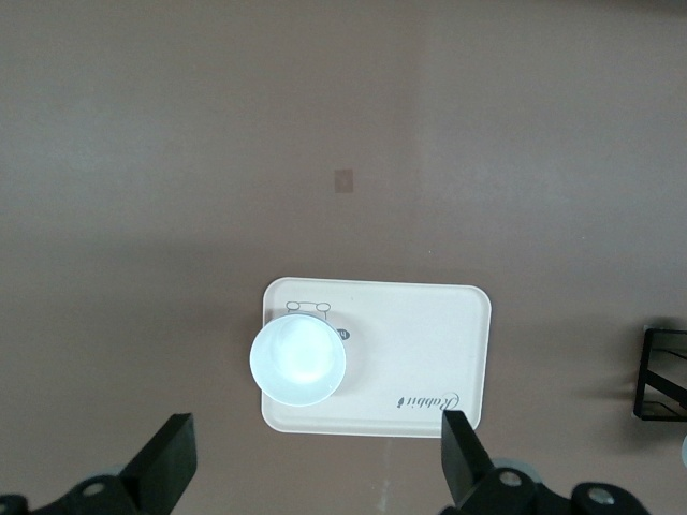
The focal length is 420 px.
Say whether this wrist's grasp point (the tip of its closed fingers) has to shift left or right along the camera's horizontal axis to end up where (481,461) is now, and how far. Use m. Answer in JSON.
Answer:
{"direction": "right", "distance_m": 0.048}

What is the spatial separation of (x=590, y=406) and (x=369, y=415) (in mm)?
317

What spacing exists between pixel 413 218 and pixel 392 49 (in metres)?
0.214

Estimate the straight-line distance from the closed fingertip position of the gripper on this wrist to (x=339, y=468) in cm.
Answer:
49.5

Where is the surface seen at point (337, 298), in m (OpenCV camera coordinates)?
(-0.013, 0.050, 0.564)

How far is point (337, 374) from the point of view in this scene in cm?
53.0

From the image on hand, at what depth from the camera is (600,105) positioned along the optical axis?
533 millimetres

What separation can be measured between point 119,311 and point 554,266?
0.596 metres

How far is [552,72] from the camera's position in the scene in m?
0.527

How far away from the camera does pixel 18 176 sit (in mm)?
540

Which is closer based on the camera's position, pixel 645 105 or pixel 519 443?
pixel 645 105

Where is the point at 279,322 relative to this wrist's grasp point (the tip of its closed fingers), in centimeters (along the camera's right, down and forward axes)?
(-7.5, 1.5, 36.7)

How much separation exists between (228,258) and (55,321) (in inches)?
10.13

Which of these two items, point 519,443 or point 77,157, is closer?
point 77,157

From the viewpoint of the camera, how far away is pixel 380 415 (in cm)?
58.7

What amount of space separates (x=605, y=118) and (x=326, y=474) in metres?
0.619

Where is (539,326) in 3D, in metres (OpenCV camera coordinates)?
(0.266, 0.089, 0.573)

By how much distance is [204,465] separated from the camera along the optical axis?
597 millimetres

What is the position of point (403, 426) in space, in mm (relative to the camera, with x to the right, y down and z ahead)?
(80, 234, 589)

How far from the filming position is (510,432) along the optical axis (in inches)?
23.39

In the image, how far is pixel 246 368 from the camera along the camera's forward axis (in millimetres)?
578

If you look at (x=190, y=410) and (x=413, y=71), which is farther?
(x=190, y=410)

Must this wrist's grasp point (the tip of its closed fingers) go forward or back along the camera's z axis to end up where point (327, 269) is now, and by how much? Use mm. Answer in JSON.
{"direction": "forward", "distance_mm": 396}

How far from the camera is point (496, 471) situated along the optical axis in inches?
4.31

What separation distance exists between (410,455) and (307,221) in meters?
0.365
